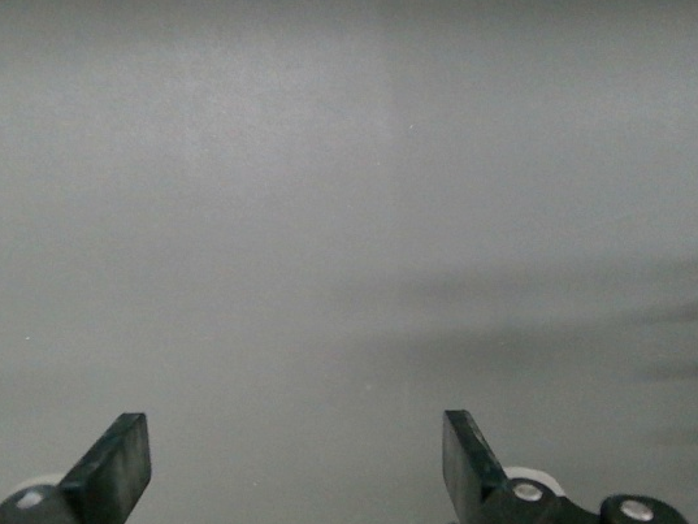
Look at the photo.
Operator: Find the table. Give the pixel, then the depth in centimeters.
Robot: x=295, y=437, 58.3 cm
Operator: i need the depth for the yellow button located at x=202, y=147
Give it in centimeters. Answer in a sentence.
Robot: I'd need a view that shows the yellow button, and this one doesn't.
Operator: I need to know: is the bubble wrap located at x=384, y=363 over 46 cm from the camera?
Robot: This photo doesn't show any bubble wrap.
